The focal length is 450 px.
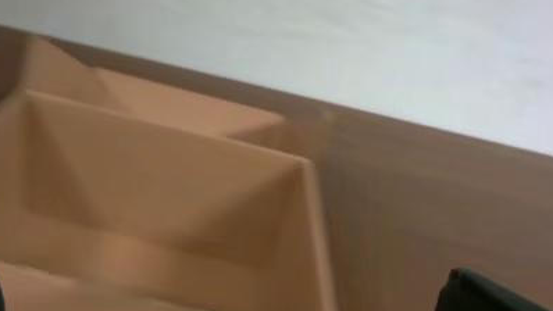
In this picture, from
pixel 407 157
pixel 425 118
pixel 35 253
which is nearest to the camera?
pixel 35 253

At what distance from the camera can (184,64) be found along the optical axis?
615mm

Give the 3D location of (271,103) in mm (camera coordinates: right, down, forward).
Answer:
(-8, -69, 593)

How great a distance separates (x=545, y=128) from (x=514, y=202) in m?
0.194

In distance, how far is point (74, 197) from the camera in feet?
1.010

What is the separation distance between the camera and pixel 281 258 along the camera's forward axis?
308 millimetres

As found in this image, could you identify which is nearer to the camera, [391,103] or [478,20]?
[478,20]

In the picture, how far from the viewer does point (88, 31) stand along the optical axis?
23.03 inches

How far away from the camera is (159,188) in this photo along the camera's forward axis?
30.3cm

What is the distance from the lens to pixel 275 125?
0.482 meters

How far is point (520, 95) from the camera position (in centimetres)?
65.0

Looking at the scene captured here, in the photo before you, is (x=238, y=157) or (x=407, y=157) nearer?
(x=238, y=157)

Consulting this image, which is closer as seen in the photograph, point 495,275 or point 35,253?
point 35,253

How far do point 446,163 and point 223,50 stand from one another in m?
0.321

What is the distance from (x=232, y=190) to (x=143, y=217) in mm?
69

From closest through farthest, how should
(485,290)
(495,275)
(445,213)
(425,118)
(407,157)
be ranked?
(485,290) < (495,275) < (445,213) < (407,157) < (425,118)

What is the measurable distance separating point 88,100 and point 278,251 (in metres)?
0.207

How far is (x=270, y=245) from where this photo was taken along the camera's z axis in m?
0.328

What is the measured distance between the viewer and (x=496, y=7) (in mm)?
582

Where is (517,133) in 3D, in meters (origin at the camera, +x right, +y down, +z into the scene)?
(0.343, -0.032, 0.683)

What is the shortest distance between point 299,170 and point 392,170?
0.864ft

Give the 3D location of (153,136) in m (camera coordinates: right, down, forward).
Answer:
(-0.079, -0.012, 0.283)

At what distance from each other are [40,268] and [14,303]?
0.118 meters
